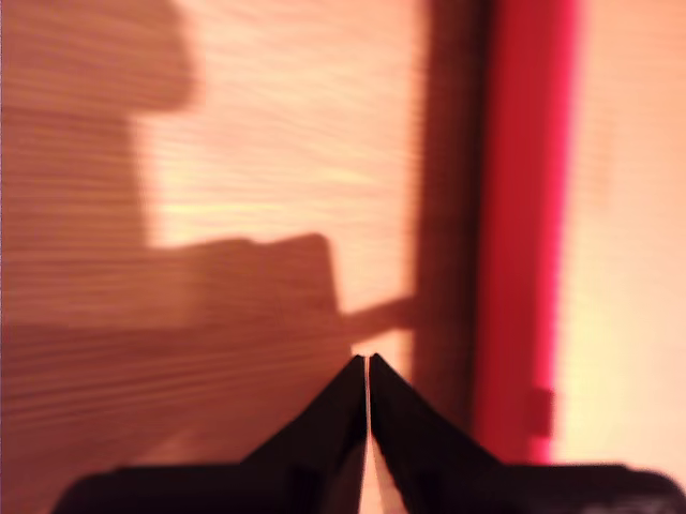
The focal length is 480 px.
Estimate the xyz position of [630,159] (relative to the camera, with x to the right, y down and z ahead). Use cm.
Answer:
(12.9, -5.1, 22.8)

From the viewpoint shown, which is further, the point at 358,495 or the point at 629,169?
the point at 629,169

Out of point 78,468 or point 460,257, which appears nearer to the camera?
point 78,468

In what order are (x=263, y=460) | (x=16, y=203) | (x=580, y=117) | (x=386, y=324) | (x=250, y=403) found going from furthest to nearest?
(x=580, y=117)
(x=386, y=324)
(x=250, y=403)
(x=16, y=203)
(x=263, y=460)

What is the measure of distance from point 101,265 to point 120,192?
0.72 inches

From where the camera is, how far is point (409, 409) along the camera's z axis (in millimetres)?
98

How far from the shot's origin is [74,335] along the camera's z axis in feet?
0.373

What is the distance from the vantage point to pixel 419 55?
162 mm

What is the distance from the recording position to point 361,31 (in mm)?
151

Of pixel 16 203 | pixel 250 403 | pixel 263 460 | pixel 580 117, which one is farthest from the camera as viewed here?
pixel 580 117

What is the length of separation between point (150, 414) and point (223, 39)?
0.100 meters

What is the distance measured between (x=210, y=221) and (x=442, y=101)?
0.091 meters

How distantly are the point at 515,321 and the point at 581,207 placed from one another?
9.3cm

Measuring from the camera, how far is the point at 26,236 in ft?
0.356

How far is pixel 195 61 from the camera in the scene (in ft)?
0.412

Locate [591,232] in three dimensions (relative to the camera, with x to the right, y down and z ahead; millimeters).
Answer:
(104, -15, 215)

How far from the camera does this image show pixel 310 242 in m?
0.145

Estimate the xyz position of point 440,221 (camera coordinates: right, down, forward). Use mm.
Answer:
(30, -16, 171)

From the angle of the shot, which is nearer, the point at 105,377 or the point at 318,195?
the point at 105,377

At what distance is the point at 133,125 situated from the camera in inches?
4.68

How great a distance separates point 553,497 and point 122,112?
11.9cm

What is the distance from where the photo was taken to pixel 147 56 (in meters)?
0.120

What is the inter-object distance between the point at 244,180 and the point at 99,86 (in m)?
0.040
